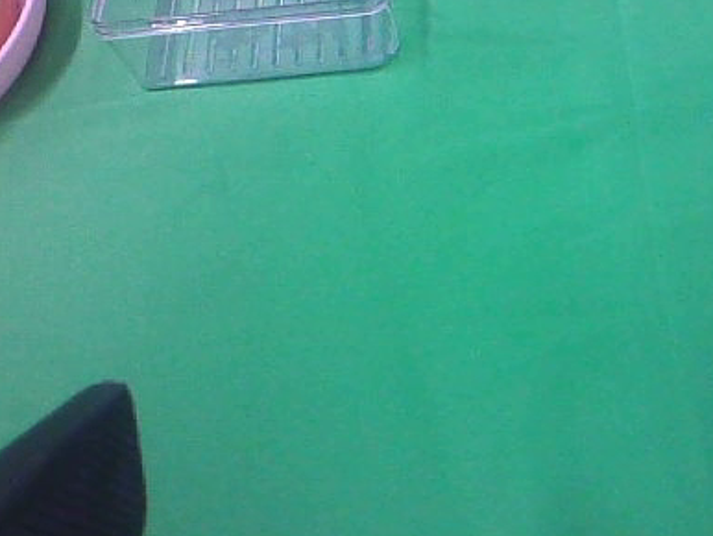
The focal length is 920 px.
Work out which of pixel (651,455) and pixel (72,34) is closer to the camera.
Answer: pixel (651,455)
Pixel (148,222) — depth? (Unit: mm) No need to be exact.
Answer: 409 millimeters
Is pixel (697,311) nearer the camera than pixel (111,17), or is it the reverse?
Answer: pixel (697,311)
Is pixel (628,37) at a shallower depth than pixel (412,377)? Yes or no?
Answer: no
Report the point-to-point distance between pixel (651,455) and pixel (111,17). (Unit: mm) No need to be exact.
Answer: 300 millimeters
